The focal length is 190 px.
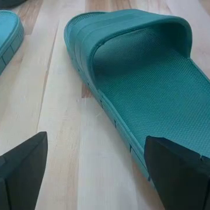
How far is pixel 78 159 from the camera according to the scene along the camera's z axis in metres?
0.16

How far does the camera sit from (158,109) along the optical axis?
164 mm

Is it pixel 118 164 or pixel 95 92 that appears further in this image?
pixel 95 92

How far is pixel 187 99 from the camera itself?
16.8 cm

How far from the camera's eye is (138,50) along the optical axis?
207 mm

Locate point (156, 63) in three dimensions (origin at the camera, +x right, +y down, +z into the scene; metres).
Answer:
(0.049, -0.041, 0.194)

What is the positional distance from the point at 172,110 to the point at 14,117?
15.5 cm

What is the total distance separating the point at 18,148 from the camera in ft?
0.25

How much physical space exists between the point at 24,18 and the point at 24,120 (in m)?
0.23

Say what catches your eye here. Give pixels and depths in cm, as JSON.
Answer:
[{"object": "teal slide", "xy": [152, 87], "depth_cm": 17.8}]

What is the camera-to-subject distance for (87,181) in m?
0.15

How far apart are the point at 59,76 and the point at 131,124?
0.12 metres

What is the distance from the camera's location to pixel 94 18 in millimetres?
198

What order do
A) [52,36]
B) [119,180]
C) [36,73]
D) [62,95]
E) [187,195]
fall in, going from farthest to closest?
1. [52,36]
2. [36,73]
3. [62,95]
4. [119,180]
5. [187,195]

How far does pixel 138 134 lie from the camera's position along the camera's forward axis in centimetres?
15.2

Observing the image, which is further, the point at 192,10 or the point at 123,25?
the point at 192,10

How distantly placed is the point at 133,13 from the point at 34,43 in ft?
0.53

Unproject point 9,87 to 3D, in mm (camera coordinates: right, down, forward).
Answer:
(-119, -22, 222)
